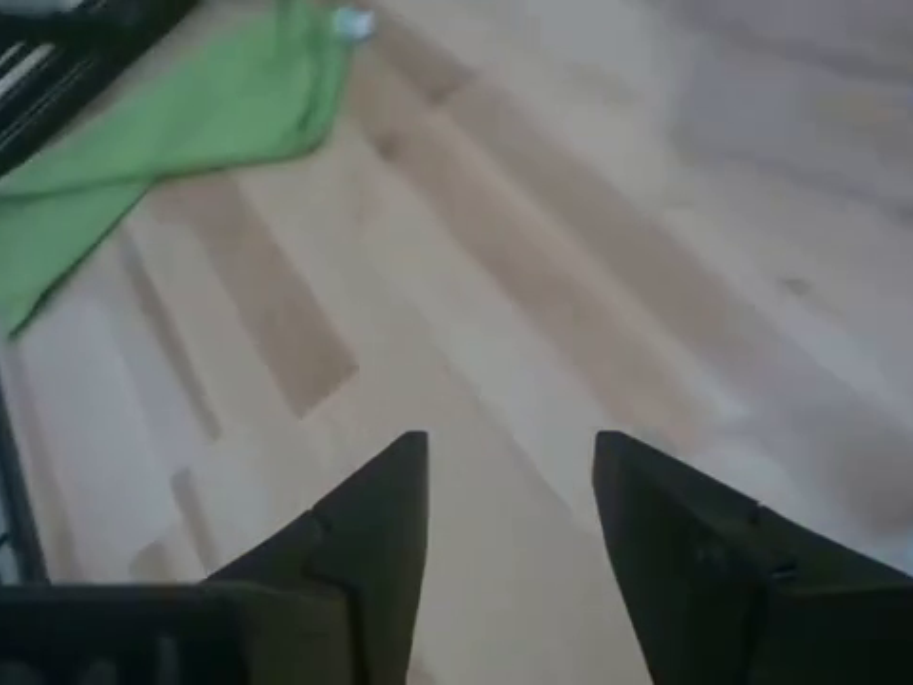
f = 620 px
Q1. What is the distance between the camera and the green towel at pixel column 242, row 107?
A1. 0.465 m

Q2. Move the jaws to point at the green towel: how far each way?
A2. left 0.171 m, then up 0.061 m

